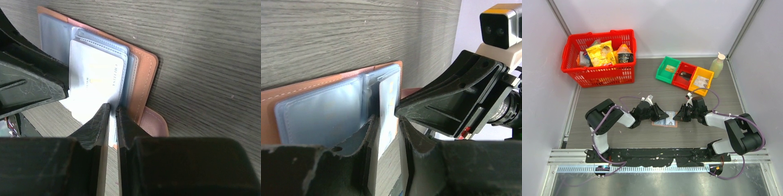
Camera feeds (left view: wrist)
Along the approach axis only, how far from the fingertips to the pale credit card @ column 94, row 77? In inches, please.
0.7 inches

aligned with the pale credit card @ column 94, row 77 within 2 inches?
yes

